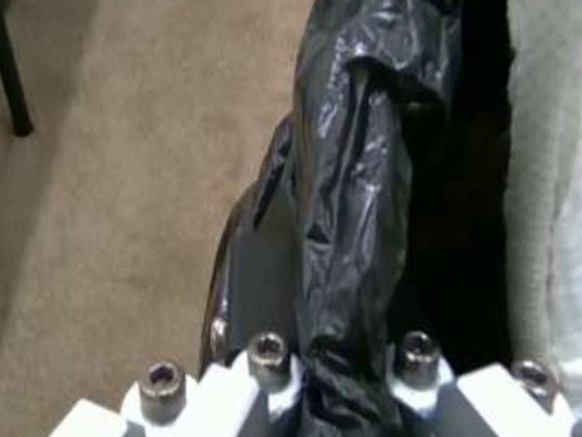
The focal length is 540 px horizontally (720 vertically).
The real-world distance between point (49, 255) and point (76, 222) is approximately 5 cm.
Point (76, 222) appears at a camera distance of 70 cm.
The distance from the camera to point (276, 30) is 97 cm.
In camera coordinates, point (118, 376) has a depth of 61 cm.
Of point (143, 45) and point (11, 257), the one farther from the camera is point (143, 45).
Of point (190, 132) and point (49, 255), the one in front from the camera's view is point (49, 255).
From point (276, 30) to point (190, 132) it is 26 cm.
